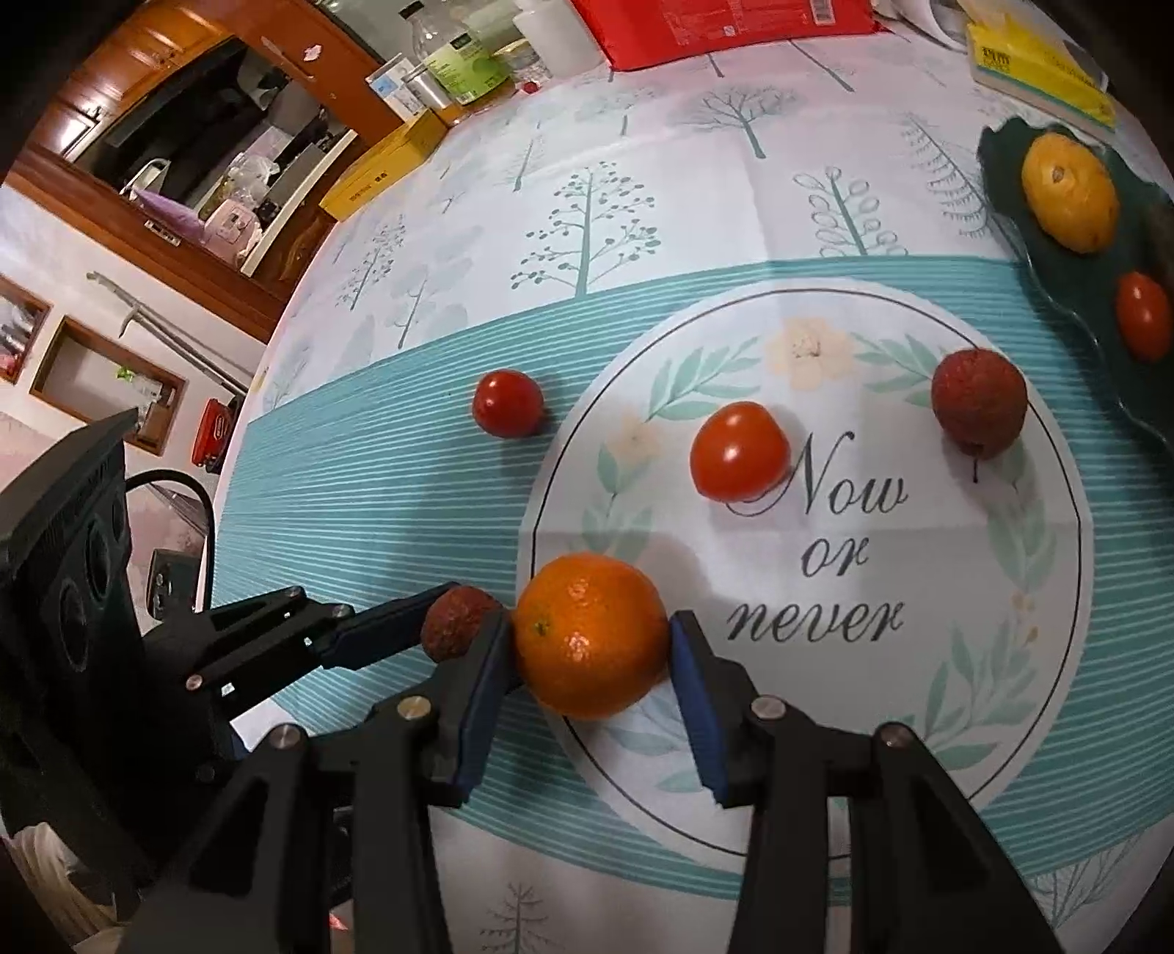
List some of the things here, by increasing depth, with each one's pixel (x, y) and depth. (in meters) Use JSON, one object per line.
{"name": "red tomato", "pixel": [740, 453], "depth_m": 0.112}
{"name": "red tomato", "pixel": [506, 403], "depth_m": 0.159}
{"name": "yellow box", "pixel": [404, 150], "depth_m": 0.371}

